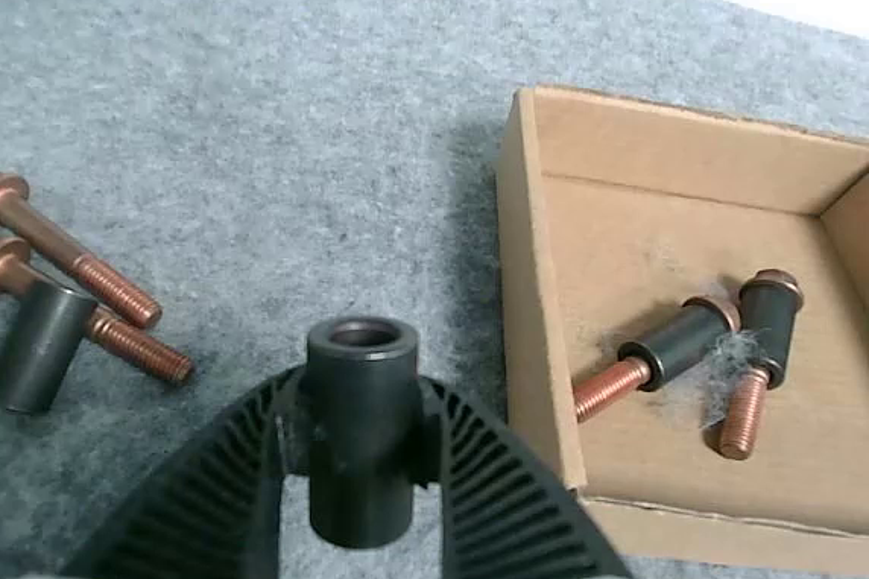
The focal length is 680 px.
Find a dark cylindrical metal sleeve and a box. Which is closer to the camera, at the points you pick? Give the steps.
Dark cylindrical metal sleeve: at (29, 365), depth: about 17.9 cm
Box: at (637, 204), depth: about 27.8 cm
Compare the depths: 17.9 < 27.8
Closer to the camera: dark cylindrical metal sleeve
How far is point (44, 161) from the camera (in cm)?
23.9
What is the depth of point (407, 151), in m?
0.277
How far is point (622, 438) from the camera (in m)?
0.209
